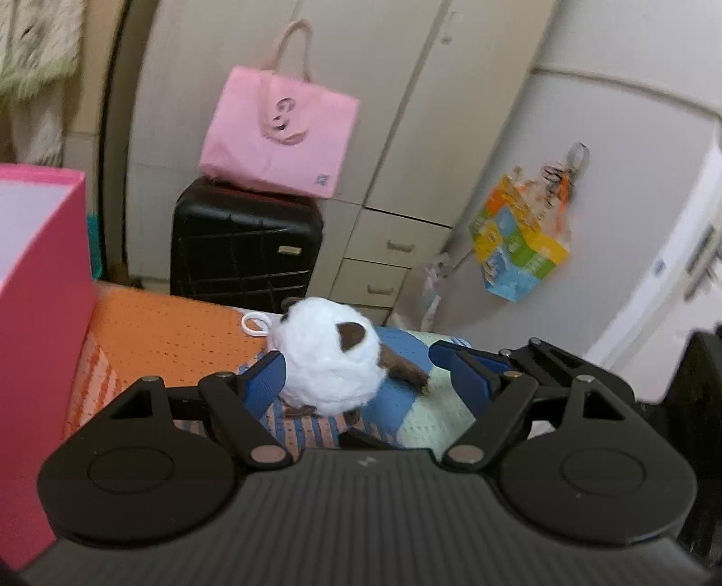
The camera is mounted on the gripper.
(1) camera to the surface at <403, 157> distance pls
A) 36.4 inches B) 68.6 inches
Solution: A
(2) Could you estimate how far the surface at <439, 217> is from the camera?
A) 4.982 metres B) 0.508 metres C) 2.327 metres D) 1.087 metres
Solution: D
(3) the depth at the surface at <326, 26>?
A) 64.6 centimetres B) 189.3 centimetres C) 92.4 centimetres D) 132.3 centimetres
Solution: A
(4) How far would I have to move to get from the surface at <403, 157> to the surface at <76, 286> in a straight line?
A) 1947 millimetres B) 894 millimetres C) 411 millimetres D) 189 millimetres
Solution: B
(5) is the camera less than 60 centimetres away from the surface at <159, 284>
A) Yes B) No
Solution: B
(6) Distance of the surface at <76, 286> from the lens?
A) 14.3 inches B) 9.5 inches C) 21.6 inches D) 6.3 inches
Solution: D
